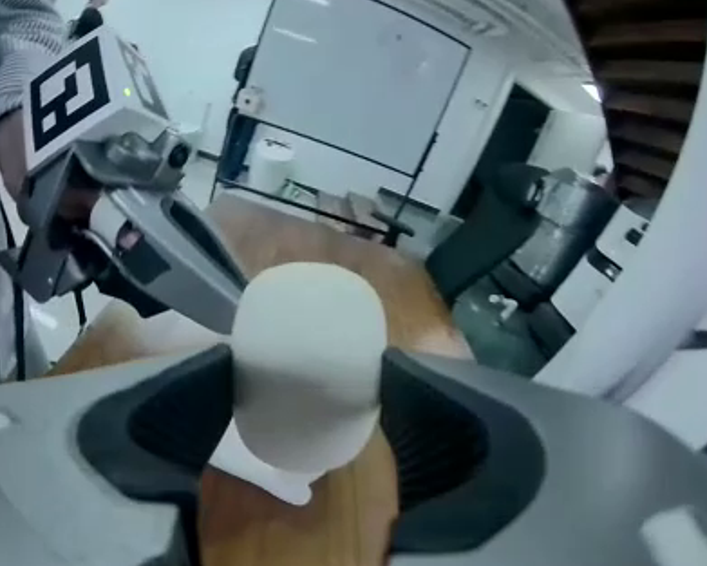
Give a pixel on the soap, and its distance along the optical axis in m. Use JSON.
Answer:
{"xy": [304, 340], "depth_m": 0.089}

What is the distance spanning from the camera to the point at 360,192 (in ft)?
10.174

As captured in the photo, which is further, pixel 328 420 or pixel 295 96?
pixel 295 96

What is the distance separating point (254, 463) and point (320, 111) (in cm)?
152.6

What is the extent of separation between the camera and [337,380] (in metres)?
0.094

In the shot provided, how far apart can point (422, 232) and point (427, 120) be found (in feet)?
5.459

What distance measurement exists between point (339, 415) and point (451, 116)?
3.372 metres

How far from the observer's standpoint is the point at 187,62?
6.097ft

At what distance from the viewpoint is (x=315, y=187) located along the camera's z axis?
2982 mm

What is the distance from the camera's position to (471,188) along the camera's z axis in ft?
10.729

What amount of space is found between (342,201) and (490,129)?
78.07 inches

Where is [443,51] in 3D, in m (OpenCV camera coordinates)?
(0.569, -1.244, 1.168)

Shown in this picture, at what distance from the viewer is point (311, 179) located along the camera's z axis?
2.924 m

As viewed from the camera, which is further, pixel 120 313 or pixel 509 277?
pixel 509 277

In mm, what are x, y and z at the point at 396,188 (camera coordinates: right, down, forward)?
(541, -1097, 3132)

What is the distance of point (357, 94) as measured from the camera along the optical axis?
126.1cm

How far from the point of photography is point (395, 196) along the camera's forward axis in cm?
316.7

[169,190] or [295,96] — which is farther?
[295,96]
